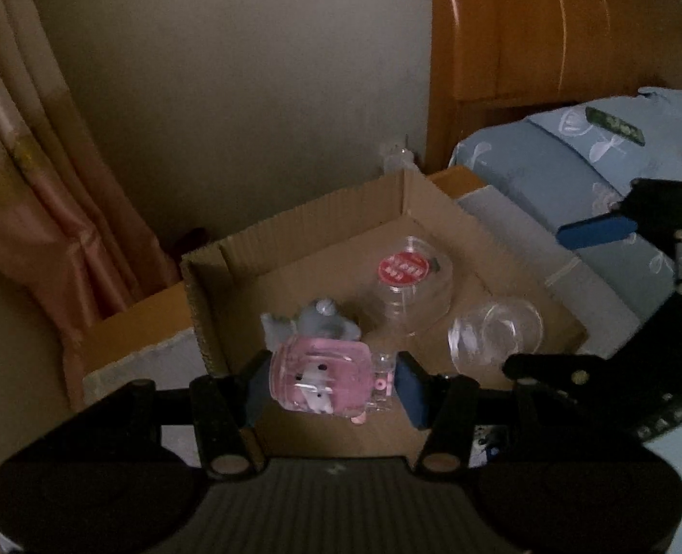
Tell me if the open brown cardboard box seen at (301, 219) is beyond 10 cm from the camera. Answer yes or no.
yes
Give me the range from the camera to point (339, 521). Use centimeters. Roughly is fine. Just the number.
4
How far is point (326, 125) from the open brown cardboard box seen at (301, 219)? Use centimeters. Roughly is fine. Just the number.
55
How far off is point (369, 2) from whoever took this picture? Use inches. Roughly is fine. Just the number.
24
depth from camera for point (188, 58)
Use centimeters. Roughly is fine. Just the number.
55
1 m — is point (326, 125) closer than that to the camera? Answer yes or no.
yes
